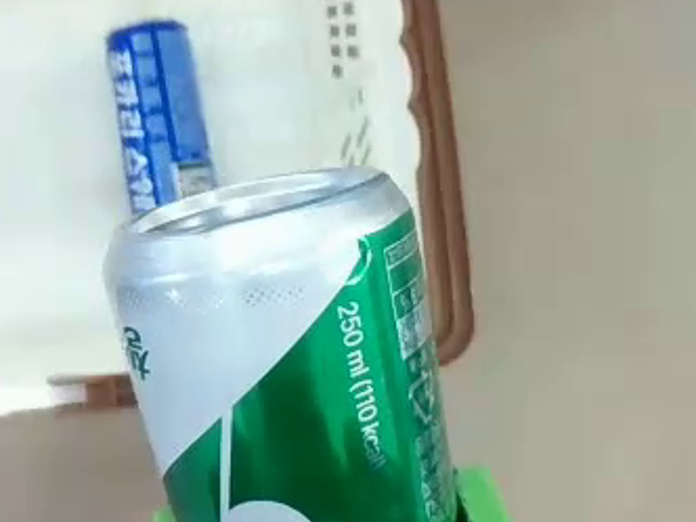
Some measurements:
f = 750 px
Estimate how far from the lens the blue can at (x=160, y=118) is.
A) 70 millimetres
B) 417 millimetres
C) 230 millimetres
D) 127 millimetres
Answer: B
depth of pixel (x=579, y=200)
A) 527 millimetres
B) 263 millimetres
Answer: A
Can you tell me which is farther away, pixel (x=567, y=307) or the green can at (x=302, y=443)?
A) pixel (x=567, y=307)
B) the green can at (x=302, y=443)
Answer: A
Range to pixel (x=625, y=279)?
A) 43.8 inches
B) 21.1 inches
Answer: B
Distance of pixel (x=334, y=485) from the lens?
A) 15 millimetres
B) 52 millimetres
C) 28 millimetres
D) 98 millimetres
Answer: D
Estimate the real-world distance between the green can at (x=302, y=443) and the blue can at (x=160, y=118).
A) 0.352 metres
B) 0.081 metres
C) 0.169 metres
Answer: A
